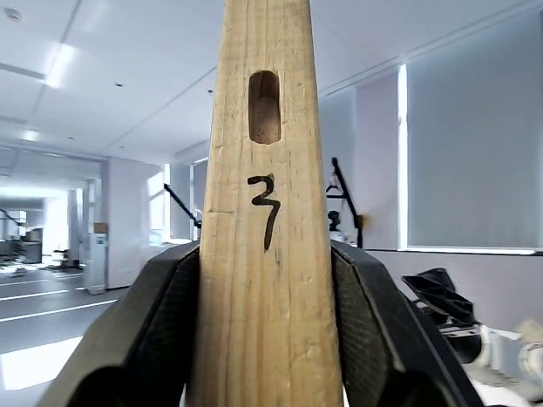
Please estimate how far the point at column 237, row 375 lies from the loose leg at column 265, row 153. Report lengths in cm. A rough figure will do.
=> 7 cm
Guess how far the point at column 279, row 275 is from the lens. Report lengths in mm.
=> 73 mm
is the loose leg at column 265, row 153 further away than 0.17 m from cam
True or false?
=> false
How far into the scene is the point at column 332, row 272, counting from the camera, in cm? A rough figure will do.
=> 8 cm
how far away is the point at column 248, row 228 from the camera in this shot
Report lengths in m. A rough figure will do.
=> 0.08 m
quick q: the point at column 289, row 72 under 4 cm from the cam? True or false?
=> false
